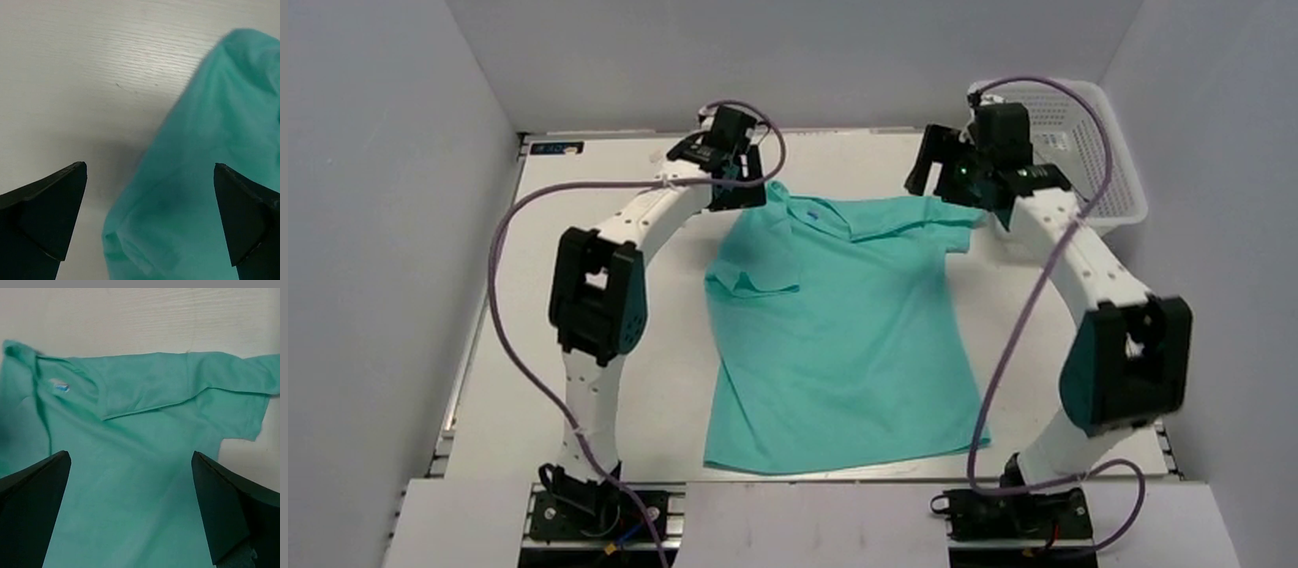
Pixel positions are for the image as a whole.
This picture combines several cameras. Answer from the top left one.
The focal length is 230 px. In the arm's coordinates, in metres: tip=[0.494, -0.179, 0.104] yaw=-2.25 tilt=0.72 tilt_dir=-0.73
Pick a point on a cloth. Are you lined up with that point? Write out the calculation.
Cloth: at (225, 152)
Spot straight below the gripper: (149, 146)
Error right in the image ~ 0.075 m
Error up in the image ~ -0.005 m
Image right, in the arm's axes = (cos(yaw), sin(yaw)) = (cos(-2.25), sin(-2.25)) = (-0.628, -0.778)
Image up, in the arm's axes = (-sin(yaw), cos(yaw)) = (0.778, -0.628)
Move = error right * image right + error up * image up = 0.075 * (-0.628, -0.778) + (-0.005) * (0.778, -0.628) = (-0.051, -0.055) m
Target = tip + move = (0.494, -0.179) + (-0.051, -0.055) = (0.443, -0.234) m
Distance to move = sqrt((-0.051)**2 + (-0.055)**2) = 0.075 m
Lined up (within 0.02 m)? 0.075 >= 0.02, so no
